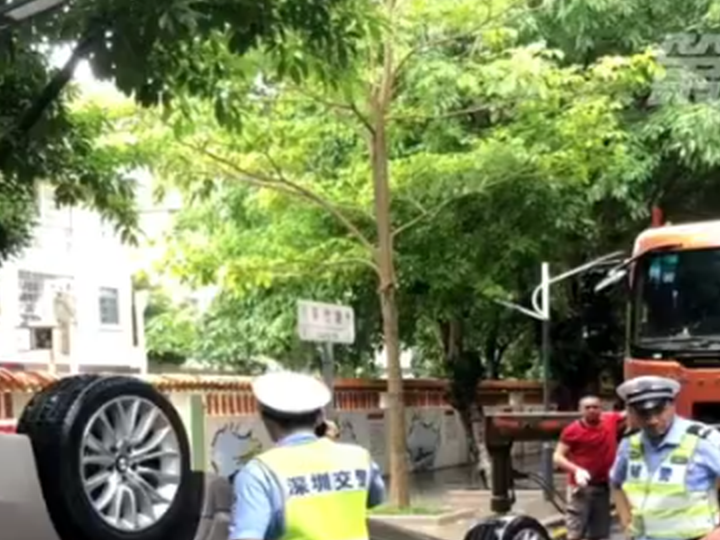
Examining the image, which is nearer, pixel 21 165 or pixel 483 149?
pixel 21 165

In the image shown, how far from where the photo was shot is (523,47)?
16.5 metres

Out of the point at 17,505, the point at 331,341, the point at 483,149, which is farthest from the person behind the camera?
the point at 483,149

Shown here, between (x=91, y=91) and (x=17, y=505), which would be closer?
(x=17, y=505)

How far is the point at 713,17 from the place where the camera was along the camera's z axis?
1672 cm

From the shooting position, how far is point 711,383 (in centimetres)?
838

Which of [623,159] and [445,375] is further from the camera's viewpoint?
[445,375]

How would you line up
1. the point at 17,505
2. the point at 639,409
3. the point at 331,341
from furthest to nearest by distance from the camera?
the point at 331,341
the point at 639,409
the point at 17,505

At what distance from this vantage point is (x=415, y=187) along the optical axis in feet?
53.5

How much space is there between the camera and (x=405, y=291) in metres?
20.1

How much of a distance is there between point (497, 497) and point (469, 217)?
275 inches

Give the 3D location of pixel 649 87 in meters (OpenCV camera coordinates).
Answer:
(3.82, -2.42, 18.20)

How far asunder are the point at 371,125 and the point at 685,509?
31.5ft

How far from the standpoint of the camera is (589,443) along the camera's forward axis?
10.8 meters

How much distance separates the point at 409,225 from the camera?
16.2 m

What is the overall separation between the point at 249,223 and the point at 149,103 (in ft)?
33.4

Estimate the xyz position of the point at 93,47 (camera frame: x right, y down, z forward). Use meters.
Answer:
(-1.49, -1.24, 7.81)

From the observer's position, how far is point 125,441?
413 cm

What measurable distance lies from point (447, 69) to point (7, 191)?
18.6ft

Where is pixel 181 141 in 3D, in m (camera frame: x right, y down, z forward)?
(-1.82, -1.31, 14.21)

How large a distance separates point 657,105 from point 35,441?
16.7m

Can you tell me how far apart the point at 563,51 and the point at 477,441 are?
7855mm

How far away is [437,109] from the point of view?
1509cm
